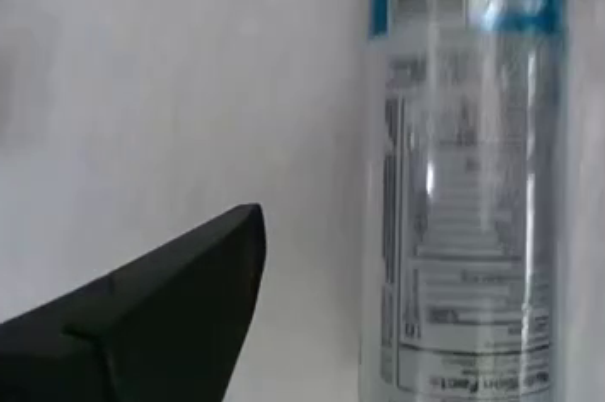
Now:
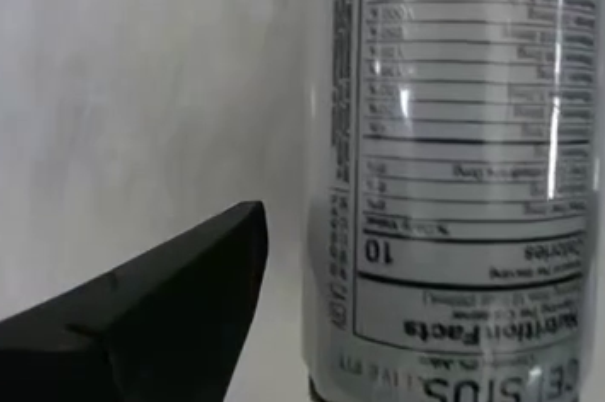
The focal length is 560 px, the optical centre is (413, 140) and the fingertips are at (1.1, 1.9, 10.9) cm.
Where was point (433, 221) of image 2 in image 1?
[448, 309]
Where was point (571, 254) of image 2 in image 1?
[541, 331]
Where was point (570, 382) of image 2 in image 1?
out of view
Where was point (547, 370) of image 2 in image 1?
out of view
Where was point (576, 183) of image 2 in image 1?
[543, 283]
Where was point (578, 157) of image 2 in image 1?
[544, 266]
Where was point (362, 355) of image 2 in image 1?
[403, 401]
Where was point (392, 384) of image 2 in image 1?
out of view
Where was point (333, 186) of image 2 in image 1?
[383, 285]
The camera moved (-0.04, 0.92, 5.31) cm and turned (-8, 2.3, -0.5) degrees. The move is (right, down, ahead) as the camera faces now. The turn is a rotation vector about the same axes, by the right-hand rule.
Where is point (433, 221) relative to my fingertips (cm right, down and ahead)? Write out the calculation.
In image 1: (448, 309)
Lens distortion: small
Corrected for the turn = (448, 309) rotated by (8, -2.3, 0.5) degrees = (424, 227)
Parallax in x = 424 - 433 = -9 px, too small to triangulate
Estimated depth: about 8.5 cm
Right of the camera = (x - centre x) * depth / focal length = (433 - 413) * 8.5 / 560 = 0.3 cm
Down from the camera = (y - centre y) * depth / focal length = (221 - 140) * 8.5 / 560 = 1.2 cm
From the fingertips = (right, down, depth) - fingertips = (0.3, 1.2, 8.5) - (1.1, 1.9, 10.9) = (-0.8, -0.7, -2.4) cm
Between the fingers? maybe
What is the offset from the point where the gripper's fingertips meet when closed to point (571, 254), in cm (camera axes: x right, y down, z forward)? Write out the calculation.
In image 1: (541, 331)
Lens distortion: small
Corrected for the turn = (541, 331) rotated by (8, -2.3, 0.5) degrees = (512, 247)
Parallax in x = 512 - 571 = -59 px
Pixels from centre = 512 - 413 = 99 px
Depth = (focal length * move right - pixels from centre * move ahead) / parallax = (560 * (-0.04) - 99 * 5.31) / (-59) = (-22.4 - 525.69) / (-59) = -548.09 / (-59) = 9.3 cm
Right of the camera = (x - centre x) * depth / focal length = (571 - 413) * 9.3 / 560 = 2.6 cm
Down from the camera = (y - centre y) * depth / focal length = (254 - 140) * 9.3 / 560 = 1.9 cm
From the fingertips = (right, down, depth) - fingertips = (2.6, 1.9, 9.3) - (1.1, 1.9, 10.9) = (1.5, 0.0, -1.6) cm
Between the fingers? yes
